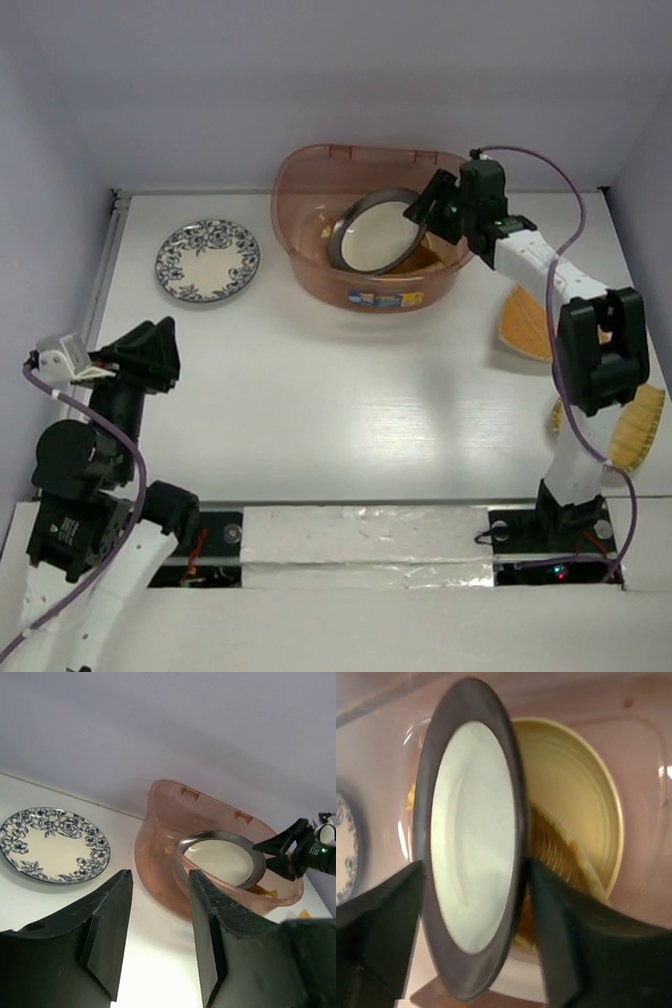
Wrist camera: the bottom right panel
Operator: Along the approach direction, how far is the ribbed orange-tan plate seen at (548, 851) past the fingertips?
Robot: Approx. 1.1 inches
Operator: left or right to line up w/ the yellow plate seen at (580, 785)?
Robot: Right
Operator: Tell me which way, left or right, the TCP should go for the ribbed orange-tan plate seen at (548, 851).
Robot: Right
